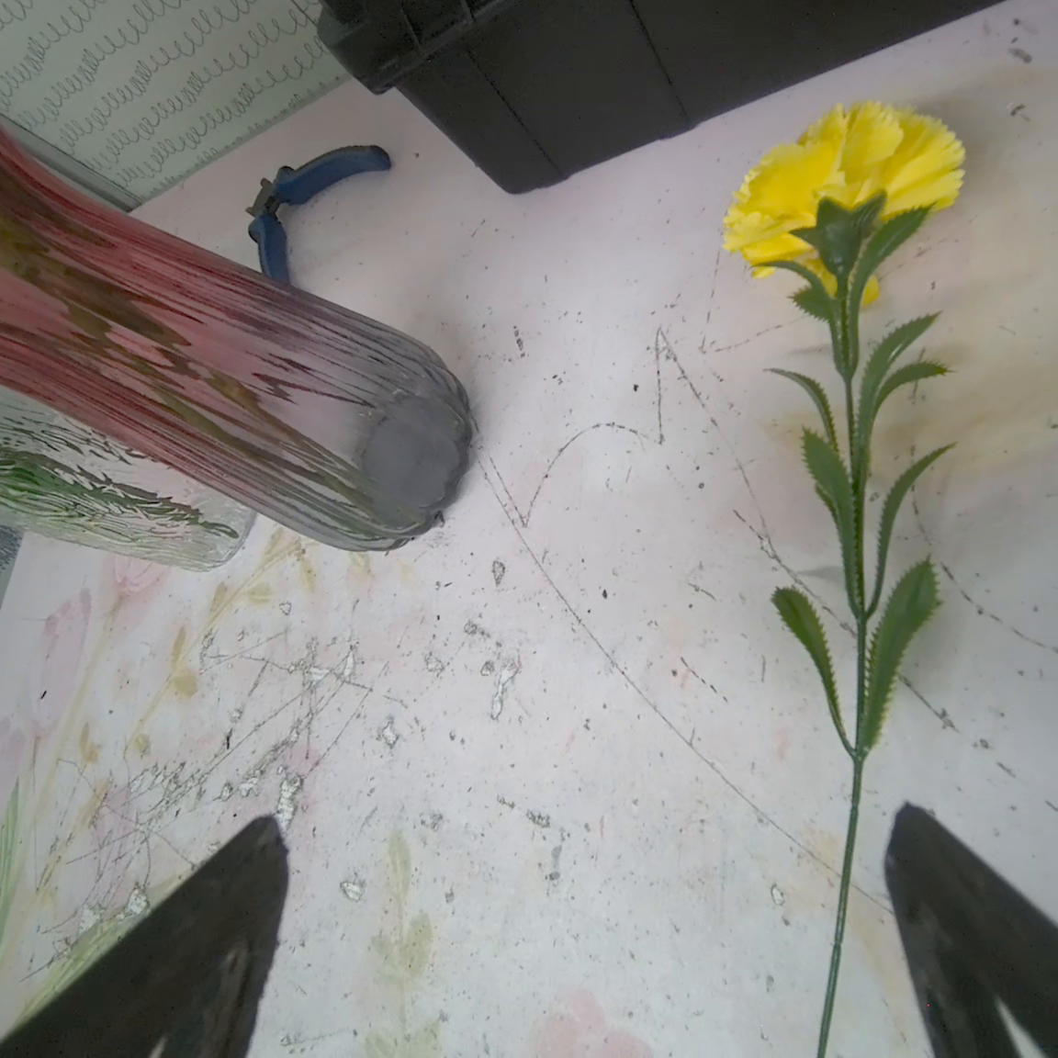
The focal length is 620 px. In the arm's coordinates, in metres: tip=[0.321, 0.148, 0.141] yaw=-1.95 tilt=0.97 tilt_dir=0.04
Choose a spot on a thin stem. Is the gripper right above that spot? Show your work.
Thin stem: pixel (841, 922)
Where the gripper would land: (783, 806)
Gap right in the picture ~ 0.013 m
Gap up in the picture ~ -0.028 m
Picture right, in the arm's axes = (cos(yaw), sin(yaw)) = (cos(-1.95), sin(-1.95)) = (-0.370, -0.929)
Picture up, in the arm's axes = (-sin(yaw), cos(yaw)) = (0.929, -0.370)
Move = gap right * picture right + gap up * picture up = 0.013 * (-0.370, -0.929) + (-0.028) * (0.929, -0.370) = (-0.031, -0.002) m
Target = tip + move = (0.321, 0.148) + (-0.031, -0.002) = (0.290, 0.146) m
Length of the move = sqrt((-0.031)**2 + (-0.002)**2) = 0.031 m
Lined up (within 0.02 m)? 0.031 >= 0.02, so no
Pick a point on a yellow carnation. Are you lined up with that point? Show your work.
Yellow carnation: pixel (872, 149)
Where the gripper would land: (783, 806)
Gap right in the picture ~ 0.059 m
Gap up in the picture ~ 0.172 m
Picture right, in the arm's axes = (cos(yaw), sin(yaw)) = (cos(-1.95), sin(-1.95)) = (-0.370, -0.929)
Picture up, in the arm's axes = (-sin(yaw), cos(yaw)) = (0.929, -0.370)
Move = gap right * picture right + gap up * picture up = 0.059 * (-0.370, -0.929) + 0.172 * (0.929, -0.370) = (0.138, -0.118) m
Target = tip + move = (0.321, 0.148) + (0.138, -0.118) = (0.459, 0.030) m
Length of the move = sqrt(0.138**2 + (-0.118)**2) = 0.182 m
Lined up (within 0.02 m)? 0.182 >= 0.02, so no
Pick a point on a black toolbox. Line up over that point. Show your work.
Black toolbox: pixel (560, 61)
Where the gripper would land: (783, 806)
Gap right in the picture ~ -0.043 m
Gap up in the picture ~ 0.260 m
Picture right, in the arm's axes = (cos(yaw), sin(yaw)) = (cos(-1.95), sin(-1.95)) = (-0.370, -0.929)
Picture up, in the arm's axes = (-sin(yaw), cos(yaw)) = (0.929, -0.370)
Move = gap right * picture right + gap up * picture up = -0.043 * (-0.370, -0.929) + 0.260 * (0.929, -0.370) = (0.257, -0.056) m
Target = tip + move = (0.321, 0.148) + (0.257, -0.056) = (0.578, 0.092) m
Length of the move = sqrt(0.257**2 + (-0.056)**2) = 0.263 m
Already lined up (within 0.02 m)? 0.263 >= 0.02, so no
